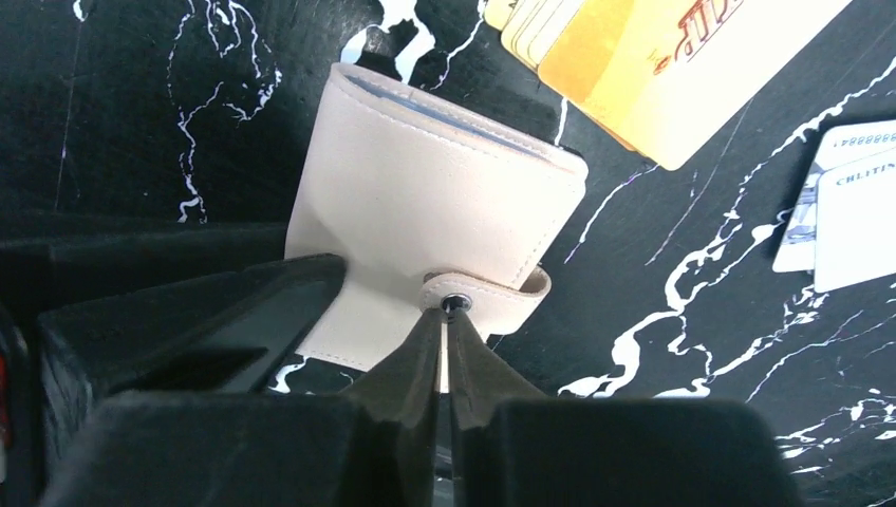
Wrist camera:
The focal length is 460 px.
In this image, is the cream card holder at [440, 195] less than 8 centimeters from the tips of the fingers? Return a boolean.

True

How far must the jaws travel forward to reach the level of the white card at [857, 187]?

24 millimeters.

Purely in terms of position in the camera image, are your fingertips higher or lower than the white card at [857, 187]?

Lower.

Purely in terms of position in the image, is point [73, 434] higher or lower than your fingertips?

Lower.

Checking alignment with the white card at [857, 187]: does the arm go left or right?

Right.

